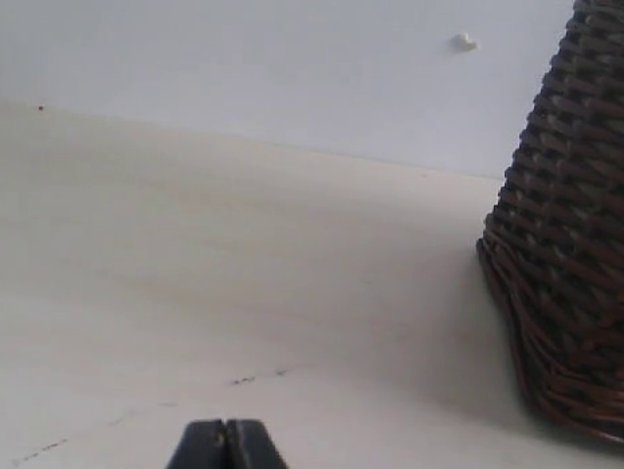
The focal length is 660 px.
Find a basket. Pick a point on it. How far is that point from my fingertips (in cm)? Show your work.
Where the fingertips would meet: pixel (228, 468), depth: about 12.0 cm
Basket: pixel (584, 229), depth: about 35.3 cm
Forward = object depth - fingertip depth = 35.3 - 12.0 = 23.3 cm
Right of the fingertips: about 19.2 cm
Down from the fingertips: about -6.5 cm
Straight-line distance = sqrt(forward^2 + right^2 + down^2) = sqrt(23.3^2 + 19.2^2 + (-6.5)^2) = 30.9 cm
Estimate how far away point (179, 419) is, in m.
0.35
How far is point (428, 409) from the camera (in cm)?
37.3
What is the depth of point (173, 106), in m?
0.65
